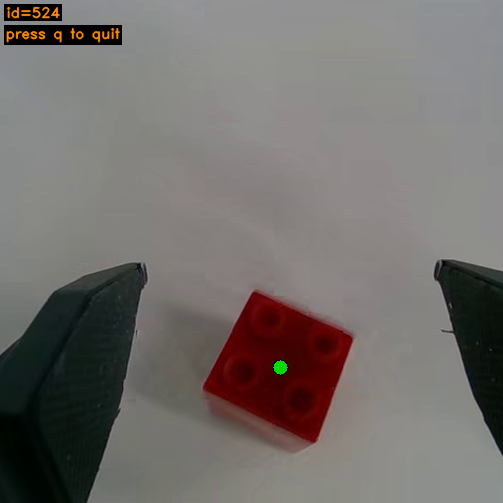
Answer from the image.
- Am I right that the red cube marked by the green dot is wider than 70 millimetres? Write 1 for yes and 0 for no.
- 0
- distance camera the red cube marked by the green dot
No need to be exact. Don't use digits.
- One hundred fourteen millimetres.
